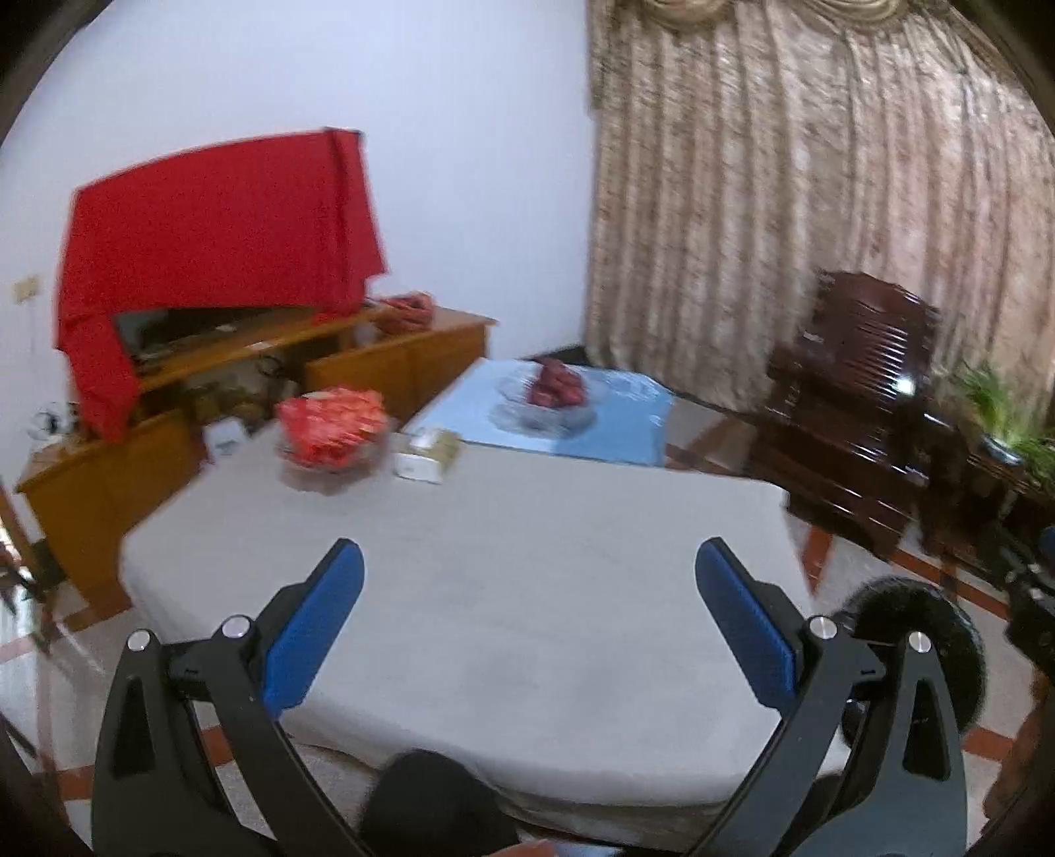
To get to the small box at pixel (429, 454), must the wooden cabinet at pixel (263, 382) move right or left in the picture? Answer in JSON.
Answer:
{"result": "right"}
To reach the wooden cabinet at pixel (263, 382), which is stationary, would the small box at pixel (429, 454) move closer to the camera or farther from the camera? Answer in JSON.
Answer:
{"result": "farther"}
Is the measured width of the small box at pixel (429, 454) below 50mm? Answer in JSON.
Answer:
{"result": false}
